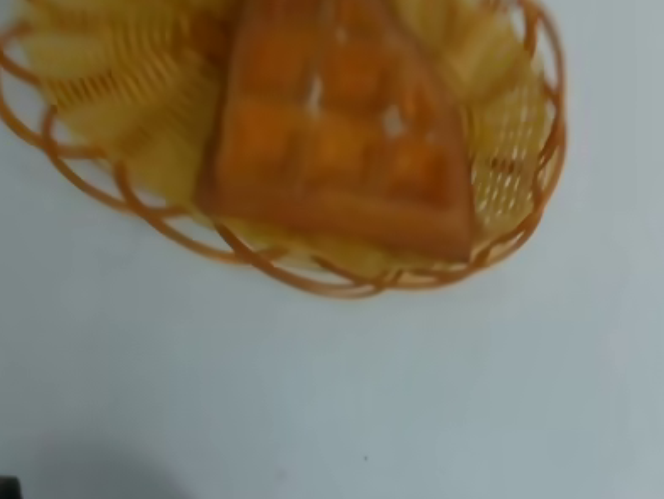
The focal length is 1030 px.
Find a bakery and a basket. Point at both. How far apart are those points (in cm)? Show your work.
Bakery: pixel (332, 109), depth ≈ 32.0 cm
Basket: pixel (61, 49), depth ≈ 34.3 cm
Difference in the image plane ≈ 9.4 cm
Depth difference = 34.3 - 32.0 = 2.3 cm
Total distance = sqrt(difference in the image plane^2 + depth difference^2) = sqrt(9.4^2 + 2.3^2) = 9.7 cm
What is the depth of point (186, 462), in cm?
35.9
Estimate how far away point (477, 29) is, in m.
0.341
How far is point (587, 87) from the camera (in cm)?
34.4
